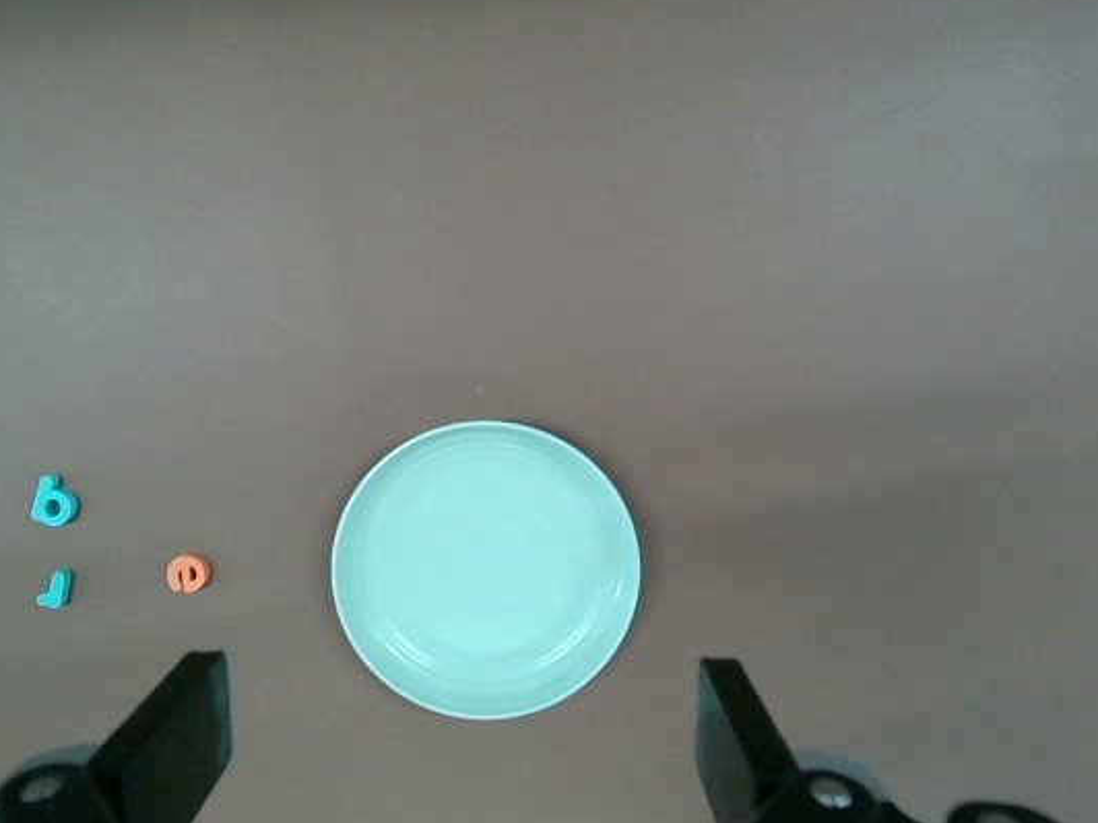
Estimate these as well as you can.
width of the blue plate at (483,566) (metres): 0.20
